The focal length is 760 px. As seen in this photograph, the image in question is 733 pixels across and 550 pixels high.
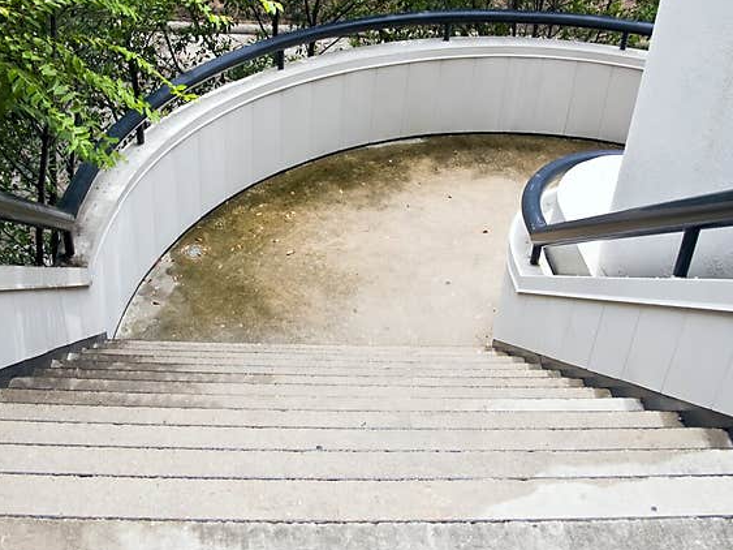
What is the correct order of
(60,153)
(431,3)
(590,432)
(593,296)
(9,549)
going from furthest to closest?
(431,3), (60,153), (593,296), (590,432), (9,549)

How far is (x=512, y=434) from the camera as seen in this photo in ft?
8.15

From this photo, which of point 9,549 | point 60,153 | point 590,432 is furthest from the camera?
point 60,153

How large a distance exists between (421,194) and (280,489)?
16.8 ft

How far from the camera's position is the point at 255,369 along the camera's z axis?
386 centimetres

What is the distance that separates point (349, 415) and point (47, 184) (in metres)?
2.63

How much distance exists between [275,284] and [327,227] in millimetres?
820

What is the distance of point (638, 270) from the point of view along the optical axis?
3502mm

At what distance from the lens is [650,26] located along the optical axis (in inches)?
265

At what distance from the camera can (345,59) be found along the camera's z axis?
21.4 ft

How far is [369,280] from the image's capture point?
5.76 m

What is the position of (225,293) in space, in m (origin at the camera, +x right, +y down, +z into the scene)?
(-1.03, 0.13, 5.51)

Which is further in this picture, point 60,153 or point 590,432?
point 60,153

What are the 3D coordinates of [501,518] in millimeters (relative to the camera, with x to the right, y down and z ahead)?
(289, 519, 1672)

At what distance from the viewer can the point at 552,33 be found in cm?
807

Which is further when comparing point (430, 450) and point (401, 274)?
point (401, 274)

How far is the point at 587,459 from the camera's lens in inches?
82.7

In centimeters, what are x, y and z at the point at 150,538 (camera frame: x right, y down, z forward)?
(-41, 50, 145)

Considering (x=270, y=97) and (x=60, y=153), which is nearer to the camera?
(x=60, y=153)

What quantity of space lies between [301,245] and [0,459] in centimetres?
415

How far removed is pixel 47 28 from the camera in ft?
11.1

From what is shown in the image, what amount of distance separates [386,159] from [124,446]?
17.2 ft

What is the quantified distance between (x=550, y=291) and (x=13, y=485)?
3010mm
